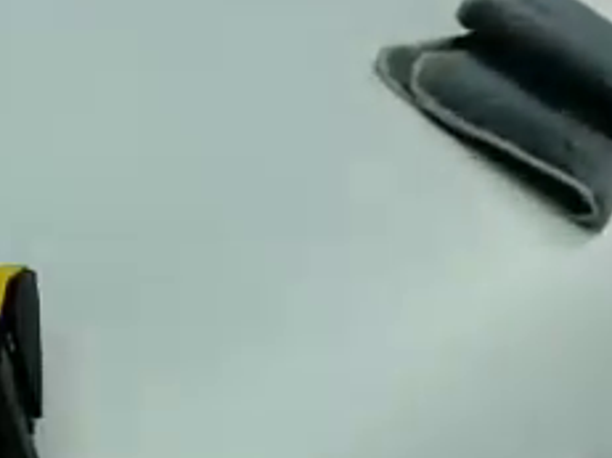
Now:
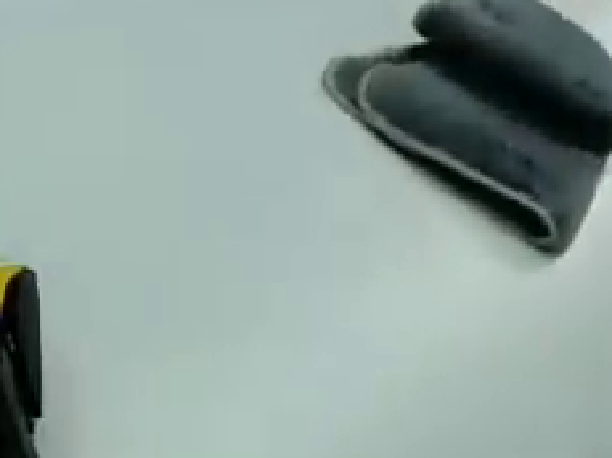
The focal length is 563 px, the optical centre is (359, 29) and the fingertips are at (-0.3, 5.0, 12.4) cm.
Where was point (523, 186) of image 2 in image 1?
[566, 168]
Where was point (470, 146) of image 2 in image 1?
[517, 130]
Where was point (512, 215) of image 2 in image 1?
[556, 194]
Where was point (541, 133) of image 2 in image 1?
[580, 121]
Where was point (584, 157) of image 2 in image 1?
out of view
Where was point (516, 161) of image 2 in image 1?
[558, 145]
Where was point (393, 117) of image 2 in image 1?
[444, 101]
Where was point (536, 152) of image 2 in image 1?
[576, 138]
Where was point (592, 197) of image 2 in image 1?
out of view
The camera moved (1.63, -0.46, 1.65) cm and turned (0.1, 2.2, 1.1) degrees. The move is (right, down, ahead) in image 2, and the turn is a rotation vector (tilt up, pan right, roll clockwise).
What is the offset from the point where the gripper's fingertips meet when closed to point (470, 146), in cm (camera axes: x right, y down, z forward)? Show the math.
In image 1: (517, 130)
Lens distortion: too large to triangulate
Estimated depth ~ 28.1 cm
Right of the camera ~ 5.7 cm
Down from the camera ~ 6.0 cm
Offset = (right, down, depth) - fingertips = (5.7, 6.0, 28.1) - (-0.3, 5.0, 12.4) = (6.0, 1.0, 15.7) cm
Between the fingers? no
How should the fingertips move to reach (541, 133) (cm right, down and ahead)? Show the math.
In image 1: (580, 121)
Lens distortion: too large to triangulate
Estimated depth ~ 33.0 cm
Right of the camera ~ 11.2 cm
Down from the camera ~ 6.4 cm
Offset = (right, down, depth) - fingertips = (11.2, 6.4, 33.0) - (-0.3, 5.0, 12.4) = (11.5, 1.4, 20.6) cm
Between the fingers? no
